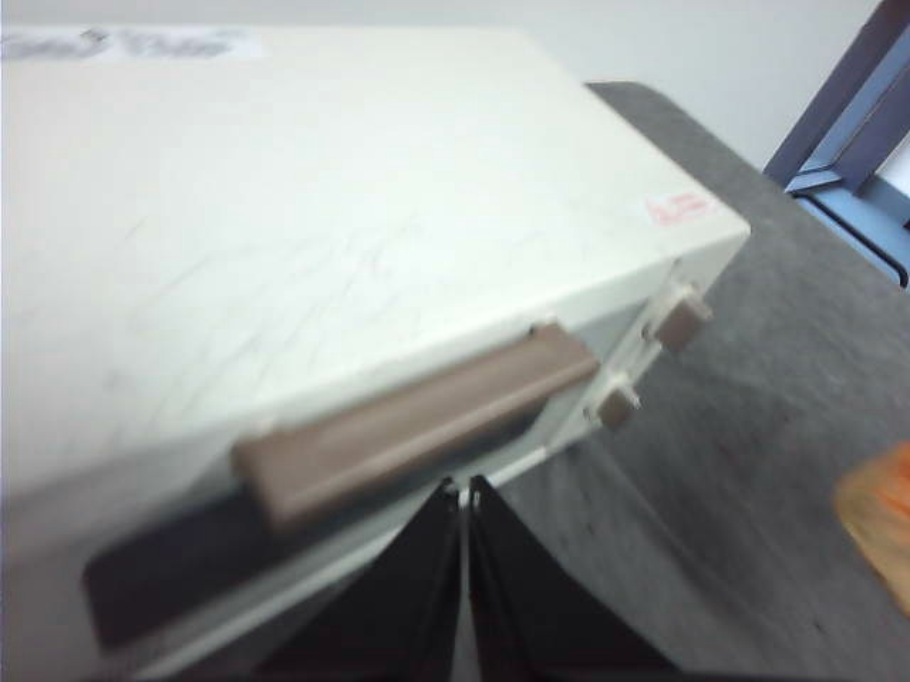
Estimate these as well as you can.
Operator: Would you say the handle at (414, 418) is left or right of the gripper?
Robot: Easy: left.
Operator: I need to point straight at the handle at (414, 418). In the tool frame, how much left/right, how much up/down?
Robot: It's 1.6 cm left and 2.3 cm down in the gripper's frame.
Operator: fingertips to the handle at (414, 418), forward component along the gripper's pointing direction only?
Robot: That'd be 7.0 cm.
